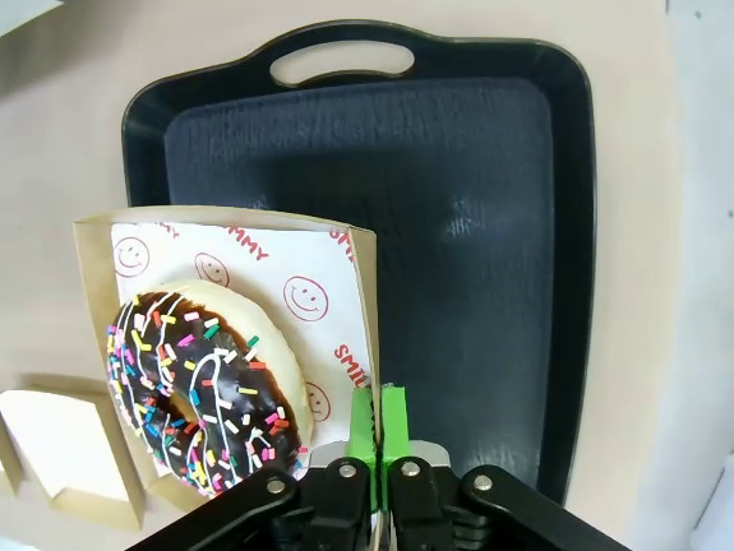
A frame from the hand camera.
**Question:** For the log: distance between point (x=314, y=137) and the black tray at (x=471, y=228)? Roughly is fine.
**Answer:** about 11 centimeters

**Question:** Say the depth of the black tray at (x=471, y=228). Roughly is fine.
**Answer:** about 28 centimeters

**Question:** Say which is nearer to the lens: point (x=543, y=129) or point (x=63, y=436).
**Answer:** point (x=543, y=129)

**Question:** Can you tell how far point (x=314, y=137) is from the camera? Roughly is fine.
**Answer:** about 27 centimeters

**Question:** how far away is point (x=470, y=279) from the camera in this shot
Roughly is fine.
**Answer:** about 29 centimeters

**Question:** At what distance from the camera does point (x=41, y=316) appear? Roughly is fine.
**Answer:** about 33 centimeters

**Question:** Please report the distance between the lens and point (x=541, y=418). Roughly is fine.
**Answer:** about 31 centimeters

